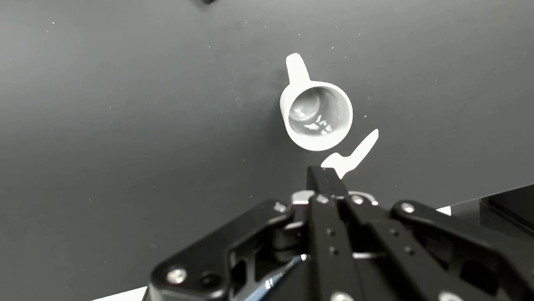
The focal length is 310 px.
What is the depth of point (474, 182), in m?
0.57
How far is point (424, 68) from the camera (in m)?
0.50
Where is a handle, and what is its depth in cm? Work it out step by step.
Pixel: (297, 71)
Edge pixels: (294, 53), (299, 81)
Size in the image = √((299 − 294)² + (81 − 53)²) = 28 px
True size ≈ 3.6 cm
Depth = focal length × true size ÷ size in the image = 310 × 3.6 ÷ 28 = 39.9 cm
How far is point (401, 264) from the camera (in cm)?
8.4
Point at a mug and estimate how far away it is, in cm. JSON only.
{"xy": [316, 105], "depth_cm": 49.7}
